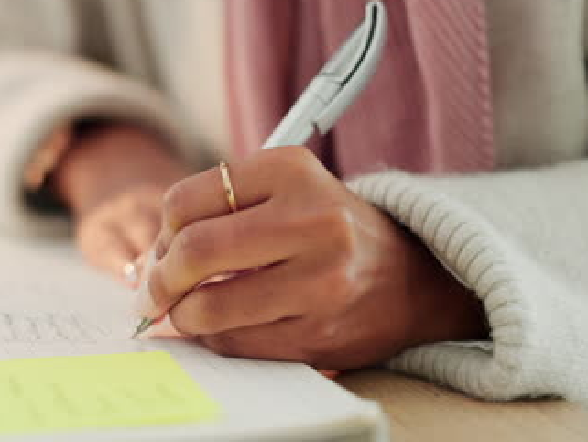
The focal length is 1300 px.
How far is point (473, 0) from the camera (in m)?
0.519
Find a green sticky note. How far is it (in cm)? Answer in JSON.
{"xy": [76, 393], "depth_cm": 37.5}
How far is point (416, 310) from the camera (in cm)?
44.5
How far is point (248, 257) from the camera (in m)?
0.414
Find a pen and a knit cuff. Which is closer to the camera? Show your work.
Pen: pixel (326, 92), depth ≈ 46.5 cm
Knit cuff: pixel (477, 276), depth ≈ 42.1 cm
Depths: 42.1 < 46.5
Closer to the camera: knit cuff
